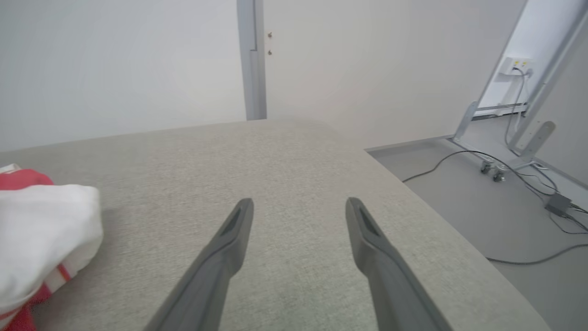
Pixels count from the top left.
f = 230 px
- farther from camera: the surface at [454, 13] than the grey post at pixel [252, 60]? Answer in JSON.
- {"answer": true}
